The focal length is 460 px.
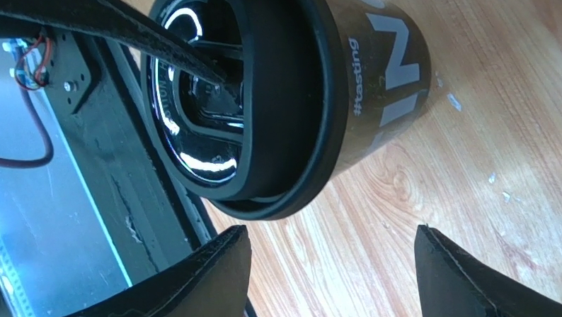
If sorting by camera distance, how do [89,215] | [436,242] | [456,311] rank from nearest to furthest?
[456,311] → [436,242] → [89,215]

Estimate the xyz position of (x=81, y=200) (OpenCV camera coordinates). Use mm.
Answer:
(-205, 44, 496)

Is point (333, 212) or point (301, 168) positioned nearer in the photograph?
point (301, 168)

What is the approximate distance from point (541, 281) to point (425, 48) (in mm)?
116

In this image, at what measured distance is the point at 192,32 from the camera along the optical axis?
14.5 cm

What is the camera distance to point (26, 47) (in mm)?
481

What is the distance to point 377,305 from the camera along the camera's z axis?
25.6 centimetres

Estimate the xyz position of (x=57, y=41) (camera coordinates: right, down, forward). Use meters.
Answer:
(-0.198, -0.104, 0.439)

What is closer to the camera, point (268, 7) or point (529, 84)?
point (268, 7)

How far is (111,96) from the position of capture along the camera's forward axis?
1.343 feet

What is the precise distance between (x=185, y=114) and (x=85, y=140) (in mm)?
335

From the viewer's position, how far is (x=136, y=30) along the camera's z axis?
0.117m

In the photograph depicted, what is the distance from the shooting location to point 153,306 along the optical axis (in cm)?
8.4

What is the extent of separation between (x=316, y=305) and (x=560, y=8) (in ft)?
0.704

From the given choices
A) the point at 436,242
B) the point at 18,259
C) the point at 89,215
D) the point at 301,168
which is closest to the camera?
the point at 436,242

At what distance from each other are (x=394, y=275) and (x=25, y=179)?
1.703ft

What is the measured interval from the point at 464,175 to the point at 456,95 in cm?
3.7

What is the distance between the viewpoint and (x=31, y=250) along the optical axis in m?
0.645

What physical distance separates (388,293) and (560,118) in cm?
13.1

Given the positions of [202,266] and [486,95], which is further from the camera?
[486,95]

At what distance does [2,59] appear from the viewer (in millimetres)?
559

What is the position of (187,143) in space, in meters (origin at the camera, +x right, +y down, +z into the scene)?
(-0.031, -0.005, 0.163)

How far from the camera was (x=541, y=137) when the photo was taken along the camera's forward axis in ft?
0.582
